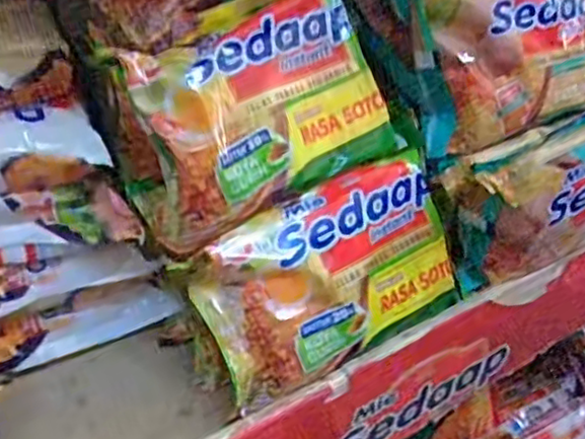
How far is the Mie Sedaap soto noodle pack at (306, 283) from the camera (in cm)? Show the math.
Endpoints: (209, 333), (441, 220)
Real size ≈ 13.4 cm
Apparent size = √((441 − 209)² + (333 − 220)²) = 258 px
Focal length ≈ 650 px
Distance from the camera = focal length × real size / apparent size = 650 × 13.4 / 258 = 33.8 cm
